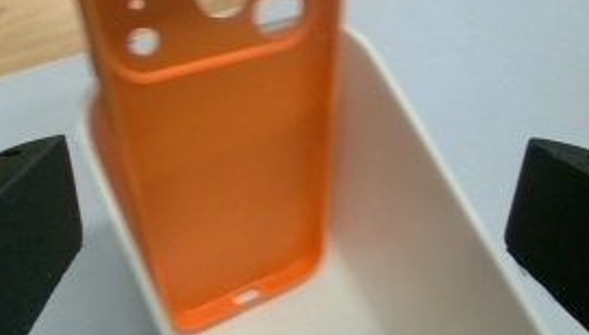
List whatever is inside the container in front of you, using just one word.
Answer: Case
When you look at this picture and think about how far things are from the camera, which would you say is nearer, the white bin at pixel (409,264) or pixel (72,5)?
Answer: the white bin at pixel (409,264)
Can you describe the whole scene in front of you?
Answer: An orange phone case with camera cutouts is standing in a white, open-topped bin. The bin sits on a pale surface, with a bit of wood-coloured surface at the top left. My dark gripper fingers show at the left and right edges.
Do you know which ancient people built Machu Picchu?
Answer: Machu Picchu was built by the Inca.
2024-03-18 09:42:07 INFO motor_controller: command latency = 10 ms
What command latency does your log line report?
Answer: 10 ms
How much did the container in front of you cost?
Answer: I can't tell its price.
